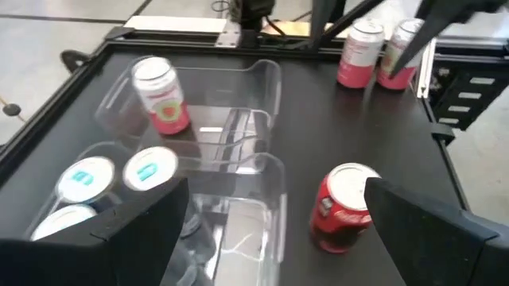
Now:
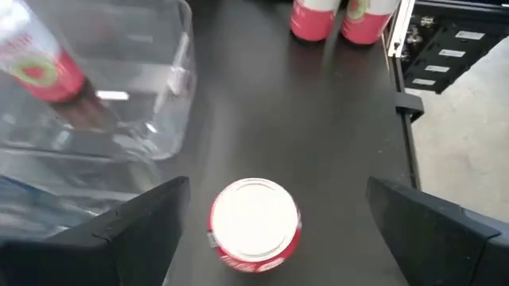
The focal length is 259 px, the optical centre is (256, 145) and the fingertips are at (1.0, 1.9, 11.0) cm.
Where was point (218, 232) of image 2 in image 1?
[334, 194]
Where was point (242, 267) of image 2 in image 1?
[351, 218]
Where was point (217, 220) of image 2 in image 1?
[334, 186]
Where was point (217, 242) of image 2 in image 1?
[335, 200]
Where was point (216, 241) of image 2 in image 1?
[334, 200]
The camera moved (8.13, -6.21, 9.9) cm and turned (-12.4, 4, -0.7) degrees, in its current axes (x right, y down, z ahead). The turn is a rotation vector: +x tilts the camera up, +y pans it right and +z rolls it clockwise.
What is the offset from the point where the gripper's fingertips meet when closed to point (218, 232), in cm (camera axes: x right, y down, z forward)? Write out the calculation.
Match in image 1: (334, 194)
Lens distortion: small
Without the rotation = (334, 194) rotated by (12.4, -4, 0.7) degrees = (313, 138)
Shift in x = 313 - 218 = 95 px
Pixels from centre = 313 - 256 = 57 px
Depth = (focal length * move right - pixels from centre * move ahead) / shift = (259 * 8.13 - 57 * 9.9) / 95 = (2105.67 - 564.3) / 95 = 1541.37 / 95 = 16.2 cm
Right of the camera = (x - centre x) * depth / focal length = (218 - 256) * 16.2 / 259 = -2.4 cm
Down from the camera = (y - centre y) * depth / focal length = (232 - 145) * 16.2 / 259 = 5.4 cm
Offset = (right, down, depth) - fingertips = (-2.4, 5.4, 16.2) - (1.0, 1.9, 11.0) = (-3.4, 3.5, 5.2) cm
Would the fingertips close on that exact spot? no
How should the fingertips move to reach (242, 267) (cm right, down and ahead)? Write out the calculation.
Match in image 1: (351, 218)
Lens distortion: small
Without the rotation = (351, 218) rotated by (12.4, -4, 0.7) degrees = (327, 160)
Shift in y = 160 - 267 = -107 px
Pixels from centre = 160 - 145 = 15 px
Depth = (focal length * move down - pixels from centre * move ahead) / shift = (259 * (-6.21) - 15 * 9.9) / (-107) = (-1608.39 - 148.5) / (-107) = -1756.89 / (-107) = 16.4 cm
Right of the camera = (x - centre x) * depth / focal length = (242 - 256) * 16.4 / 259 = -0.9 cm
Down from the camera = (y - centre y) * depth / focal length = (267 - 145) * 16.4 / 259 = 7.7 cm
Offset = (right, down, depth) - fingertips = (-0.9, 7.7, 16.4) - (1.0, 1.9, 11.0) = (-1.9, 5.8, 5.4) cm
Would the fingertips close on that exact spot? no
